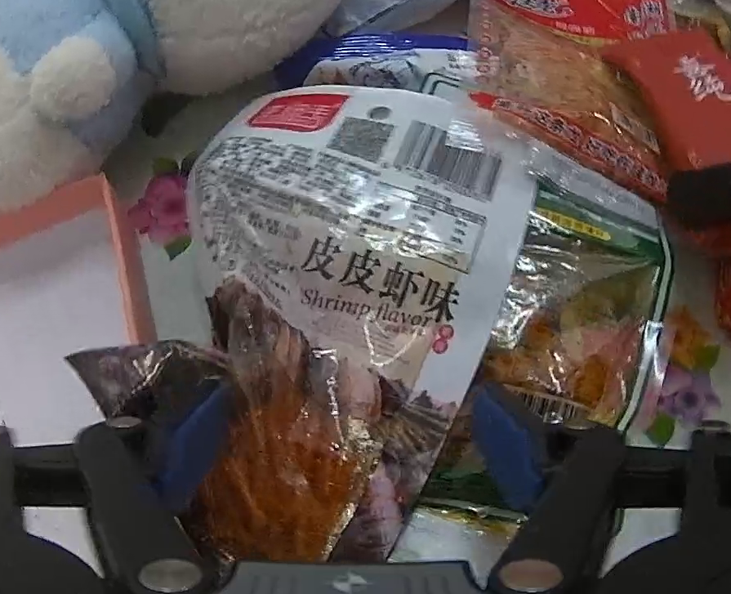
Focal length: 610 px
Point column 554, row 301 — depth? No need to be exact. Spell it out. Eighteen centimetres
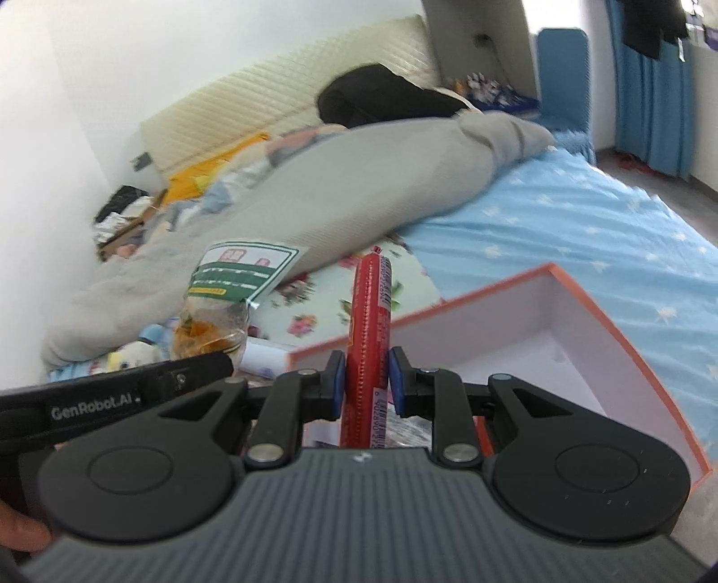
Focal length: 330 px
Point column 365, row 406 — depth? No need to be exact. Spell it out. Twelve centimetres
